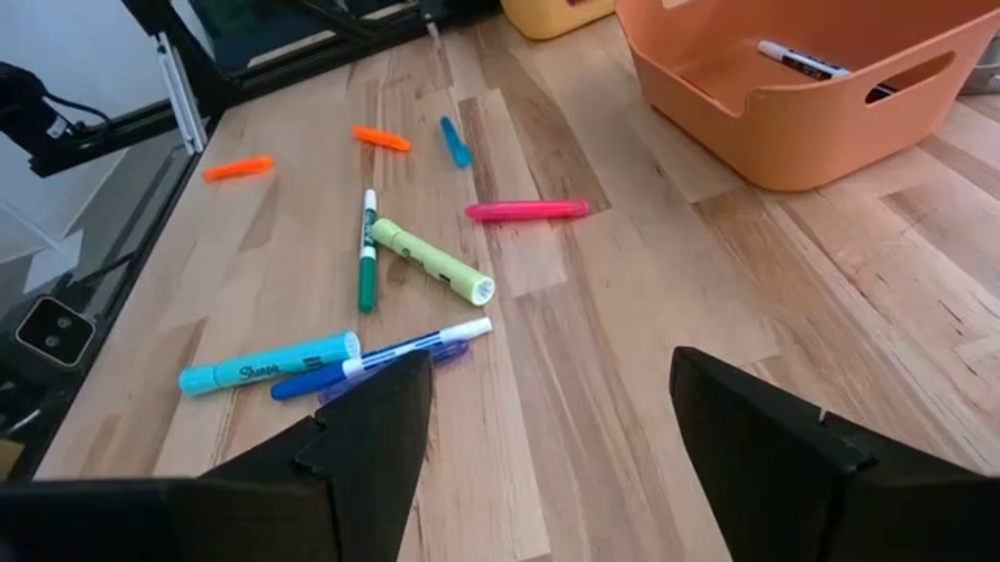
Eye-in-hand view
Question: How far is the blue marker located at x=314, y=381 beyond where the jaws currently end, along the gripper axis?
a: 16 centimeters b: 8 centimeters
Answer: a

Question: Camera view: the blue marker located at x=314, y=381 left or right of the gripper?
a: right b: left
Answer: b

Question: left or right of the jaws: the teal marker located at x=292, y=359
a: left b: right
Answer: a

Question: How far must you still advance to be level with the teal marker located at x=292, y=359?
a: 8 centimeters b: 17 centimeters c: 12 centimeters
Answer: b

